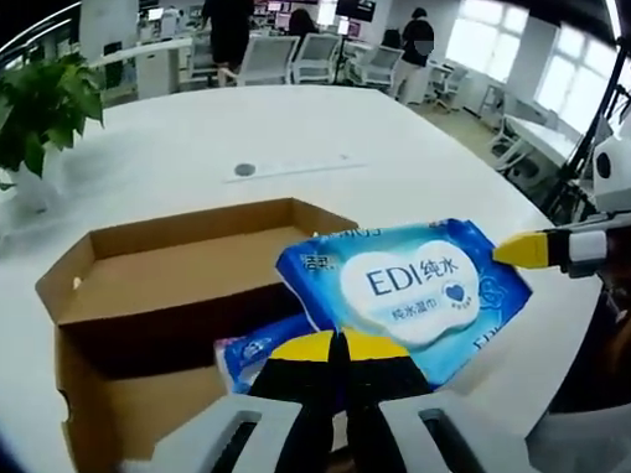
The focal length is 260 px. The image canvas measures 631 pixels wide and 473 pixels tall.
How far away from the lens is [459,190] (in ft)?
1.71

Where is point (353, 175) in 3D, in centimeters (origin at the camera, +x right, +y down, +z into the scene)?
(7.4, -12.0, 49.8)

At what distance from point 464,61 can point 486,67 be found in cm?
52.9

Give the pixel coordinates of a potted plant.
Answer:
(27,107)

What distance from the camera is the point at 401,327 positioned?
0.442 ft

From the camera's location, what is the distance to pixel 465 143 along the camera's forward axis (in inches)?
111.95

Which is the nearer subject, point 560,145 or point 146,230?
point 146,230

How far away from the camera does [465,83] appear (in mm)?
3657

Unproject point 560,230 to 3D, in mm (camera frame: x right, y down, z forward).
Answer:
(174, 1, 126)

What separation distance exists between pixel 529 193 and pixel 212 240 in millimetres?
2600

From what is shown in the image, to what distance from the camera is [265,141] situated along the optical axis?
0.55 metres

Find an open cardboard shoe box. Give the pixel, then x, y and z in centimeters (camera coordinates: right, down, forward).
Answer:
(158,274), at (-17.1, 4.4, 24.5)

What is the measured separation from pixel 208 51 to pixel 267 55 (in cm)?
111.5

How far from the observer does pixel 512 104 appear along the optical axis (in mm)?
1731

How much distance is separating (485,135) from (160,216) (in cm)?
445.3

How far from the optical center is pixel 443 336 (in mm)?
136

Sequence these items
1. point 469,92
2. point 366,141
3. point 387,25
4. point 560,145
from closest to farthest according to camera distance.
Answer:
1. point 366,141
2. point 560,145
3. point 469,92
4. point 387,25

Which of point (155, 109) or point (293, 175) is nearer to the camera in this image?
point (293, 175)

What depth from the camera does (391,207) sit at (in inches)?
17.44
